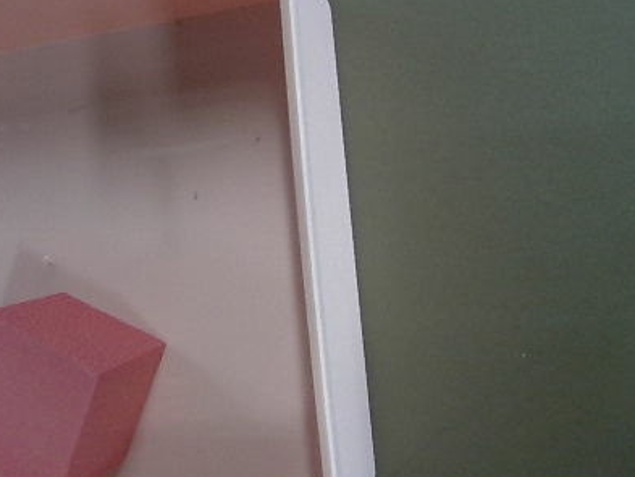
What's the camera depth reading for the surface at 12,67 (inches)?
14.6 inches

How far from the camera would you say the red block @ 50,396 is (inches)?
11.9 inches

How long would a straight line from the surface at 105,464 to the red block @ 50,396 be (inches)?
2.3 inches

